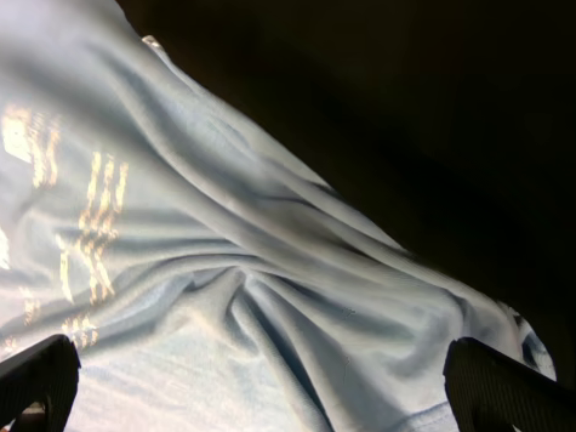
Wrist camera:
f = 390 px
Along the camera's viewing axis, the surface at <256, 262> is 20.5 cm out.
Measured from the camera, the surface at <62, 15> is 18.1 cm away.
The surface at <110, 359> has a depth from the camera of 26.6 cm.
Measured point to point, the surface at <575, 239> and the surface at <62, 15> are 24.3 cm apart.
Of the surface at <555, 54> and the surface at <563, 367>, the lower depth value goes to the surface at <555, 54>.
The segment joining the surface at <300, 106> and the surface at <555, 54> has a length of 8.9 cm.
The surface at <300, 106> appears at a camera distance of 16.3 cm.
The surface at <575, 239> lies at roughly 15.4 cm from the camera.
